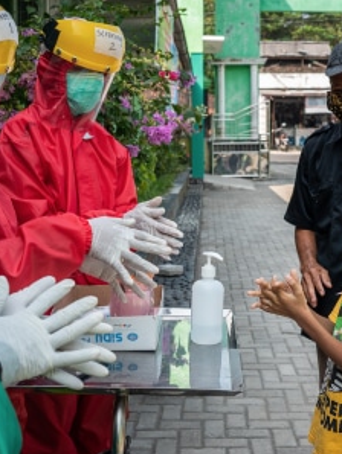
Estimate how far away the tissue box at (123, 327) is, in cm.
216.0
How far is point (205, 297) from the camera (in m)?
2.340
